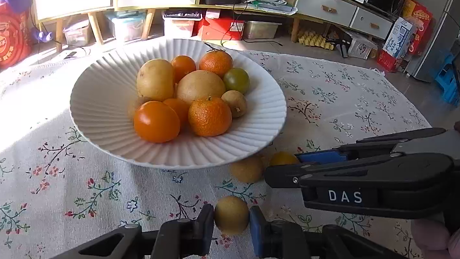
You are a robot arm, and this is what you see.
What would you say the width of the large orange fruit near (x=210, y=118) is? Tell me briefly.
Something like 3.6 centimetres.
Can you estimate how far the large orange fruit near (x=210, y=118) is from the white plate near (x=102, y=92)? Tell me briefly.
It comes to 11.3 centimetres.
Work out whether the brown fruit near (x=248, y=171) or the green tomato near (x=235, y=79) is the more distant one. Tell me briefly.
The farther one is the green tomato.
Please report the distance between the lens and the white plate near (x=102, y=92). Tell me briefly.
The camera is 20.5 centimetres from the white plate near (x=102, y=92).
